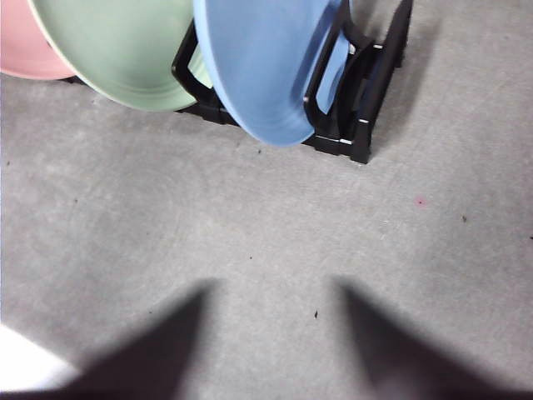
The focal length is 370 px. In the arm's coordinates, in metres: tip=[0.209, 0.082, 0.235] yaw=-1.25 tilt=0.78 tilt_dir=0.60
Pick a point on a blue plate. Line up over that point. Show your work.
Blue plate: pixel (262, 58)
Where the gripper would land: (336, 323)
Error right in the image ≈ -0.037 m
Error up in the image ≈ 0.186 m
Image right, in the arm's axes = (cos(yaw), sin(yaw)) = (cos(-1.25), sin(-1.25)) = (0.315, -0.949)
Image up, in the arm's axes = (-sin(yaw), cos(yaw)) = (0.949, 0.315)
Move = error right · image right + error up · image up = -0.037 · (0.315, -0.949) + 0.186 · (0.949, 0.315) = (0.165, 0.094) m
Target = tip + move = (0.209, 0.082) + (0.165, 0.094) = (0.374, 0.176) m
Length of the move = √(0.165² + 0.094²) = 0.190 m
Lined up already (within 0.02 m)? 0.190 ≥ 0.02, so no
